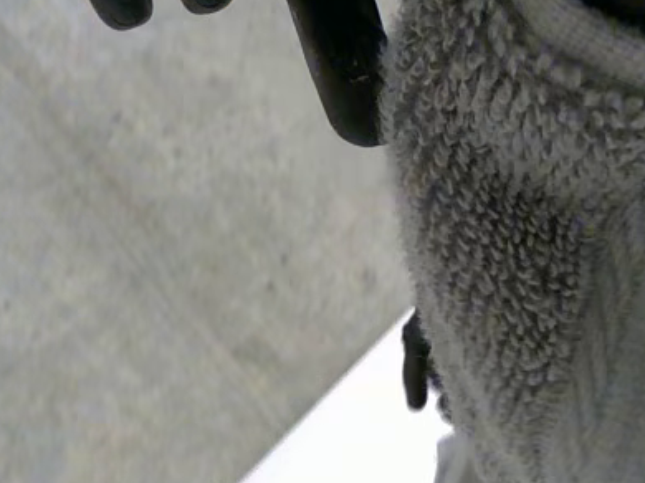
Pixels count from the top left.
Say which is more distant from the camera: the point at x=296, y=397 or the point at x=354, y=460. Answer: point at x=296, y=397
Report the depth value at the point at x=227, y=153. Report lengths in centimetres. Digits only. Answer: 83.7
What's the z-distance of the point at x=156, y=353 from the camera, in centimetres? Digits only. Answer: 77.5
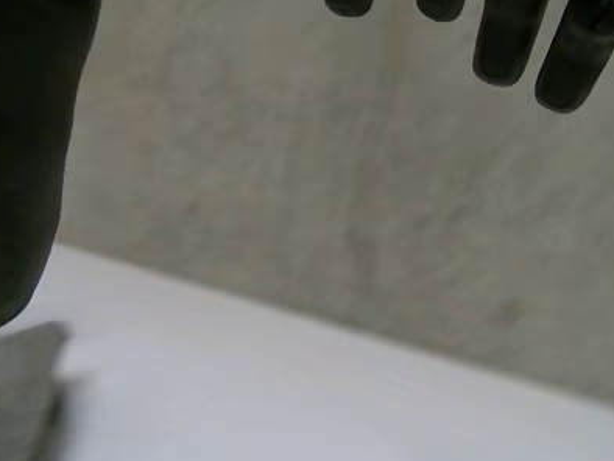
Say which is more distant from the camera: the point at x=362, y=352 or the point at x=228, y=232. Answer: point at x=228, y=232
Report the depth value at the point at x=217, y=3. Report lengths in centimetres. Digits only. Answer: 76.1
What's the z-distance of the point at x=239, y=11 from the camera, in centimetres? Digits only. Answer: 75.0
